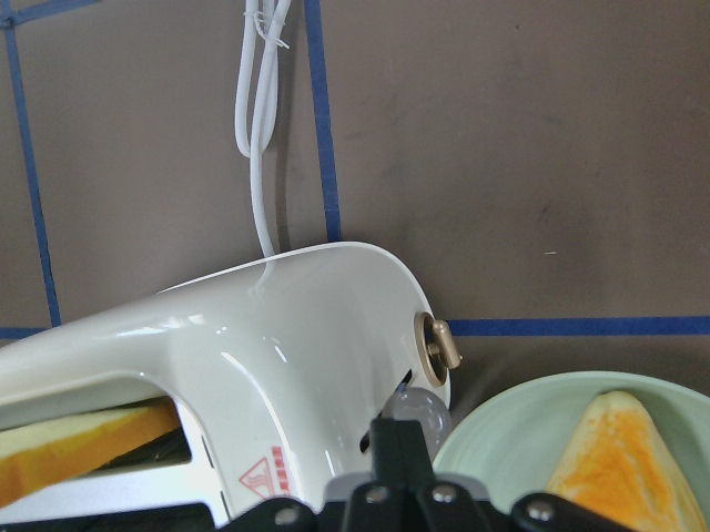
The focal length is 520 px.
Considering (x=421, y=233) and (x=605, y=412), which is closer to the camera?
(x=605, y=412)

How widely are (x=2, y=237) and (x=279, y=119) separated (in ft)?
0.870

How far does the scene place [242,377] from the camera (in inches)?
6.57

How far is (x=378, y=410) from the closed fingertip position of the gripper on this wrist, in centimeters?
2.7

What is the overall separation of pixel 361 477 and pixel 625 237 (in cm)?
20.2

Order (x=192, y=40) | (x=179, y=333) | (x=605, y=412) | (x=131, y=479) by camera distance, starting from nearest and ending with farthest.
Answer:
(x=179, y=333)
(x=131, y=479)
(x=605, y=412)
(x=192, y=40)

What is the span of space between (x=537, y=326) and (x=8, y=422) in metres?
0.258

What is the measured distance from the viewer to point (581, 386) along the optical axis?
0.904 feet

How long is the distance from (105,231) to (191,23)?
16.0cm

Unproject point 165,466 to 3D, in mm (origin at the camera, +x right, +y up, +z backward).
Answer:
(-71, -74, -190)

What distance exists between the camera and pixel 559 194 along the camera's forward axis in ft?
0.910

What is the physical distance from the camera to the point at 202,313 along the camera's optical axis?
17.4 cm

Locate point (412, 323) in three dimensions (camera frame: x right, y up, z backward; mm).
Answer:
(27, -28, -257)

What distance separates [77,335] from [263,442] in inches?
3.37

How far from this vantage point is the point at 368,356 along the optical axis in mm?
197

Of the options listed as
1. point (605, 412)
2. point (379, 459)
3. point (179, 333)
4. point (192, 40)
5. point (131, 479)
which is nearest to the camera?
point (379, 459)

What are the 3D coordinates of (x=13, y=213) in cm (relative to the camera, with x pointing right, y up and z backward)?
(-27.3, 4.2, -40.8)

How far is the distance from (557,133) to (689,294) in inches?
4.22

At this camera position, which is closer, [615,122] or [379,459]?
[379,459]

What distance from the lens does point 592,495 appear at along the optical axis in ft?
0.828

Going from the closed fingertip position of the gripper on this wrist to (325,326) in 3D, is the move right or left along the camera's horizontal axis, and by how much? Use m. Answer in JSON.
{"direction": "left", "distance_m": 0.023}

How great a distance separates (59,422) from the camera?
0.607 feet

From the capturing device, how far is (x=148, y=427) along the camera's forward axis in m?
0.192

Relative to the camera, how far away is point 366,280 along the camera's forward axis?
0.798 feet

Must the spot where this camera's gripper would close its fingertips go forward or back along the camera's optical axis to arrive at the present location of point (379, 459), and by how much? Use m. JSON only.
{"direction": "back", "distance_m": 0.027}

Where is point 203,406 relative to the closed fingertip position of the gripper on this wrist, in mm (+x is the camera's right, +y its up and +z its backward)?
(-63, 11, -13)

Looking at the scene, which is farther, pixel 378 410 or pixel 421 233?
pixel 421 233
